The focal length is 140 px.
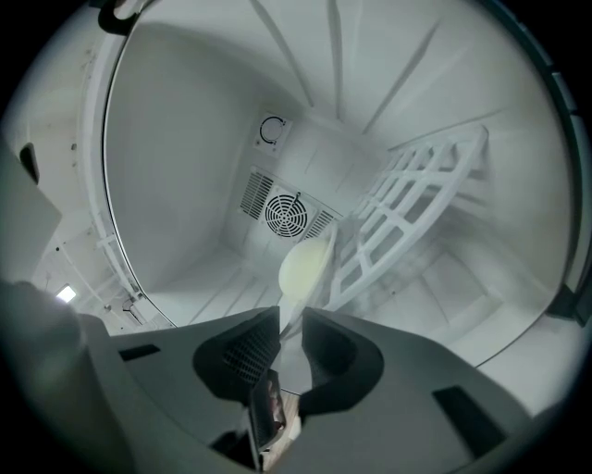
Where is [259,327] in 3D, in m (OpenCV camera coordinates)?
(-0.021, 0.057, 0.079)

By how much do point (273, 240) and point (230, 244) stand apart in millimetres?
121

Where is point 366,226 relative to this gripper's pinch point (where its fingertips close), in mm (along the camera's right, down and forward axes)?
(77, -64, 18)

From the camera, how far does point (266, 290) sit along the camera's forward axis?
31.6 cm

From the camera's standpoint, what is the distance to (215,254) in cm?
31.9

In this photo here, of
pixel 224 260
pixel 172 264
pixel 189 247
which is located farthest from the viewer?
pixel 224 260

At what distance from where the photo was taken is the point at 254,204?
10.43 inches

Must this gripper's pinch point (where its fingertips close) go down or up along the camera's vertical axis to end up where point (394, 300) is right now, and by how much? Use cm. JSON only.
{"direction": "down", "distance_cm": 6.1}

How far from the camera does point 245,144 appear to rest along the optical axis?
21.4 centimetres

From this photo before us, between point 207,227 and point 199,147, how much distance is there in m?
0.165

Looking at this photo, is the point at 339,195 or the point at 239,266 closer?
the point at 339,195

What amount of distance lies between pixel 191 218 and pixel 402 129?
310 millimetres

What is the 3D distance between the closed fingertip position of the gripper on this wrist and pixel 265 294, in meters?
0.221

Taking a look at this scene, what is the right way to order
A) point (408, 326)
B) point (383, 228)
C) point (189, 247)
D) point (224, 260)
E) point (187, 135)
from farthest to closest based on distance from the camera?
1. point (224, 260)
2. point (189, 247)
3. point (408, 326)
4. point (187, 135)
5. point (383, 228)

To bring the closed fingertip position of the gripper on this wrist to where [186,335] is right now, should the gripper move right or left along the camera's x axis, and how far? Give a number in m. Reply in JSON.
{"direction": "left", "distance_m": 0.043}

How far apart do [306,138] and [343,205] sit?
0.404ft

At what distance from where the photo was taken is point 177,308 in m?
0.193

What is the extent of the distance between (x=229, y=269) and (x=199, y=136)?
0.270m

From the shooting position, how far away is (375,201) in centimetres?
13.7

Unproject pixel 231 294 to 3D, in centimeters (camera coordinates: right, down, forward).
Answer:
(-12.8, 11.8, 26.8)

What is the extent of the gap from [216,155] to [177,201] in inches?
3.62

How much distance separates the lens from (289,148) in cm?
20.4

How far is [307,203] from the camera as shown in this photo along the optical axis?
9.15 inches

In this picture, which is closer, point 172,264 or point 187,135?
point 187,135

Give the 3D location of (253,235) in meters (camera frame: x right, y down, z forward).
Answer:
(-0.085, -0.006, 0.298)

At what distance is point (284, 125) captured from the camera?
0.189 metres
